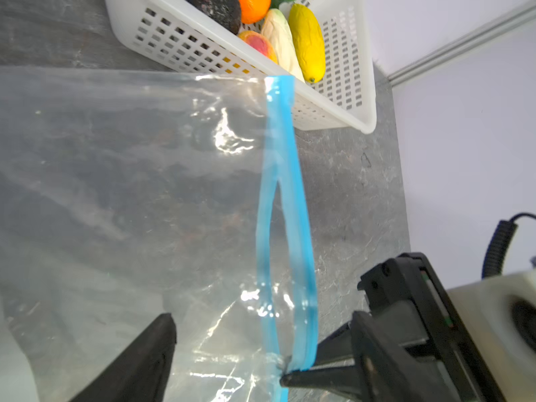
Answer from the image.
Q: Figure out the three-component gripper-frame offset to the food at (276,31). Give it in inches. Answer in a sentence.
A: I'd say 1.1 in right, 5.5 in up and 12.5 in forward.
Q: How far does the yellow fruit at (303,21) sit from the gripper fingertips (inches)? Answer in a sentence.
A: Distance is 16.4 in.
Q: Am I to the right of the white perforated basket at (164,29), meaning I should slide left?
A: Yes.
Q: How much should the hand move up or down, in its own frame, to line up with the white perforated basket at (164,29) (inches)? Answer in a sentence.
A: The white perforated basket at (164,29) is 4.7 in up.
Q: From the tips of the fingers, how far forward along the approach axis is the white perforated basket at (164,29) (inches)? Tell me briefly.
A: Around 6.2 in to go.
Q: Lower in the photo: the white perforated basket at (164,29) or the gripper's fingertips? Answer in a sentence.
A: The gripper's fingertips are lower in the photo.
